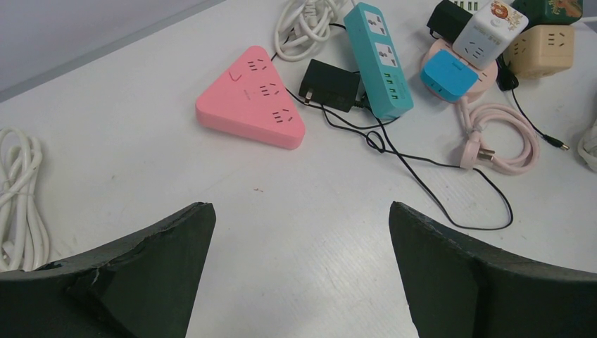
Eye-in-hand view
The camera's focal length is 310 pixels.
Prompt: How far ahead, along the approach direction, is the black plug from the gripper fingers? (in mm) Just the number.
Response: 261

Prompt: please estimate depth for the teal power strip
(in mm) Just the number.
Response: 395

Prompt: Which way should the end effector shift to line up with the black plug, left or right?
Response: right

